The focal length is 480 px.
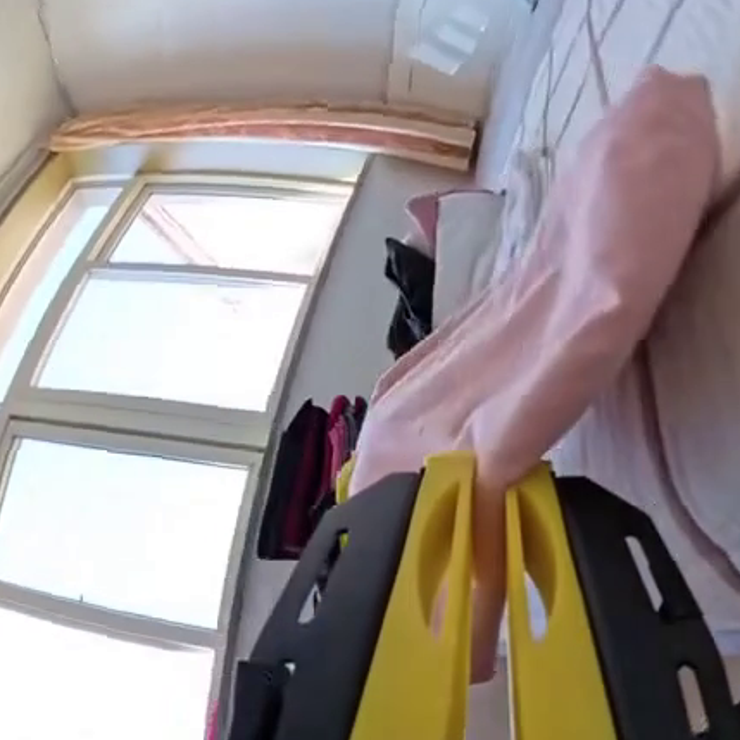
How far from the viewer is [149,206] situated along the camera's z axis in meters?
2.49

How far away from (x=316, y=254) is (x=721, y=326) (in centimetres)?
209.6

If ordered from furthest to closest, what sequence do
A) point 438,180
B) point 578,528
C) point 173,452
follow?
point 438,180
point 173,452
point 578,528

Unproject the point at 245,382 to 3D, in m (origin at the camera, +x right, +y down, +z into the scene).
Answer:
(-0.458, 0.029, 1.814)

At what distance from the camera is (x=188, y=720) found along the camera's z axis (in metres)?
1.23

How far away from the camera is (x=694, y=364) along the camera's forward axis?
0.520 ft

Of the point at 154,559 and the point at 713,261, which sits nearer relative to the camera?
the point at 713,261

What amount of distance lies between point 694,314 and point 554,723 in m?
0.17

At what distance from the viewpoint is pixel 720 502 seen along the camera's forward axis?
14.5 centimetres

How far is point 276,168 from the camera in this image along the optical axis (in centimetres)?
242.0

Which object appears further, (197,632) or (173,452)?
(173,452)

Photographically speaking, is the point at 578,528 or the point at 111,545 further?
the point at 111,545

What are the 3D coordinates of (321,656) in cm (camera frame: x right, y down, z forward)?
(-1.0, 4.4, 6.8)

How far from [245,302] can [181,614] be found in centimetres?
119.9

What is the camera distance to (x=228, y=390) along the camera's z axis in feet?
5.91

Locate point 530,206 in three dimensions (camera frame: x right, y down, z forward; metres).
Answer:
(0.168, -0.192, 0.525)

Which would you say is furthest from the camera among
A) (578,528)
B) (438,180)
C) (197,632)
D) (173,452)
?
(438,180)

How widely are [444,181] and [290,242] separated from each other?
0.71 m

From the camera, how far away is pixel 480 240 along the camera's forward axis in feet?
2.13

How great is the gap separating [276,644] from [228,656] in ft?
4.78

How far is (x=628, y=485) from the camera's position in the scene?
19.6 cm

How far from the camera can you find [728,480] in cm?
14.0

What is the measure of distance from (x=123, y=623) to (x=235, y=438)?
723 millimetres
